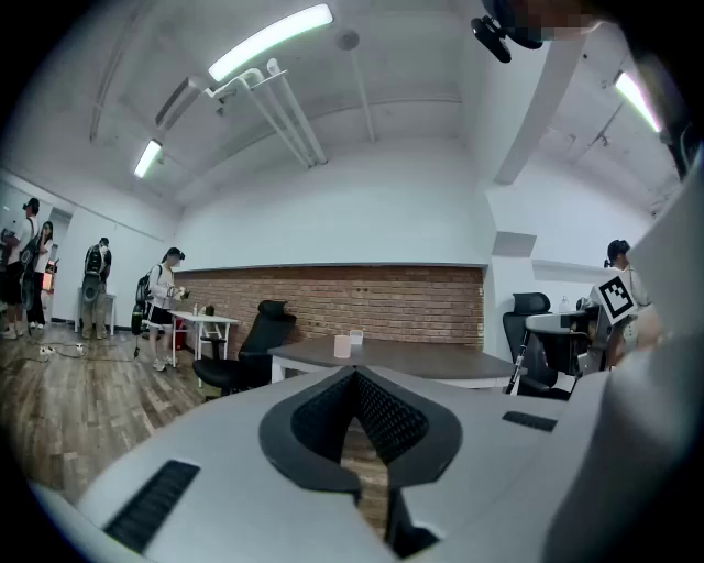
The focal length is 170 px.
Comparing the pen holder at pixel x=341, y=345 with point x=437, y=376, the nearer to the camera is point x=437, y=376.
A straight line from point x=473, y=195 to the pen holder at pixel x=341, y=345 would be 5.9 ft long.
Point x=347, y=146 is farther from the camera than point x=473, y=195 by 1.7 ft.
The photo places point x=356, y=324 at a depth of 5.0 ft.
